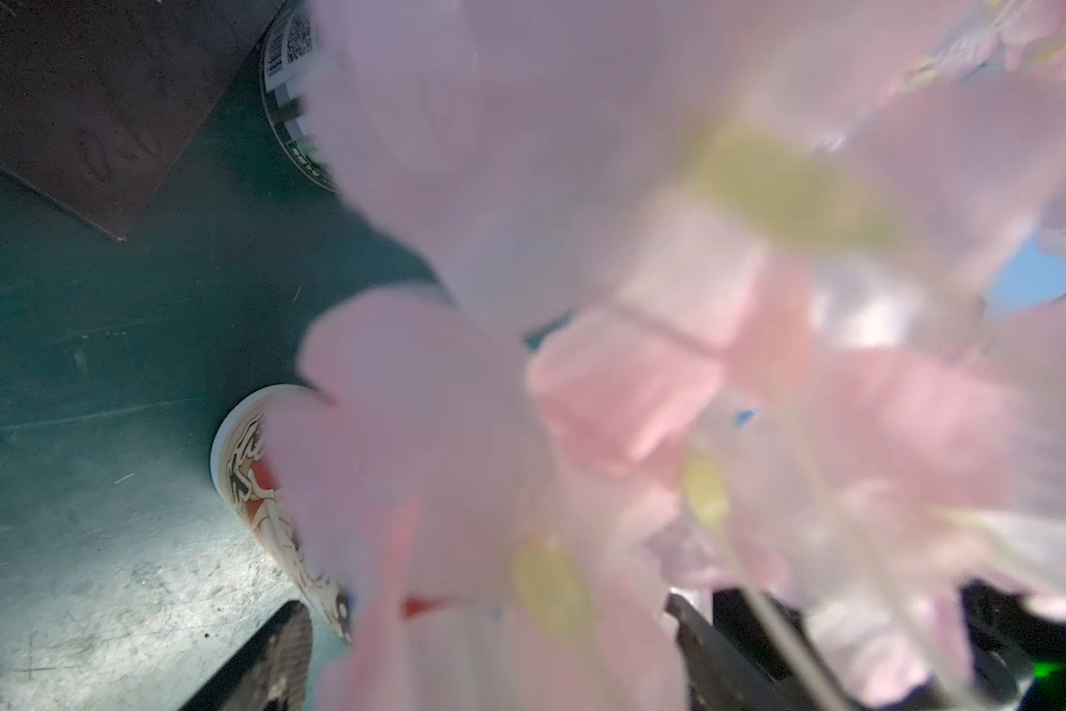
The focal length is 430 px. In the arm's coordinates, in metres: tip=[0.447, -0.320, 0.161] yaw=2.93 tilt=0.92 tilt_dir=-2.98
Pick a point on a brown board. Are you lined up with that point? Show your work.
Brown board: pixel (46, 81)
Where the gripper would land if it went straight down: (254, 459)
Error right in the picture ~ -0.040 m
Error up in the picture ~ 0.121 m
Picture right, in the arm's axes = (cos(yaw), sin(yaw)) = (cos(2.93), sin(2.93)) = (-0.978, 0.210)
Picture up, in the arm's axes = (-sin(yaw), cos(yaw)) = (-0.210, -0.978)
Move = error right * picture right + error up * picture up = -0.040 * (-0.978, 0.210) + 0.121 * (-0.210, -0.978) = (0.014, -0.127) m
New position = tip + move = (0.447, -0.320) + (0.014, -0.127) = (0.461, -0.447) m
Distance to move = sqrt(0.014**2 + (-0.127)**2) = 0.128 m
Lined up (within 0.02 m)? 0.128 >= 0.02, so no
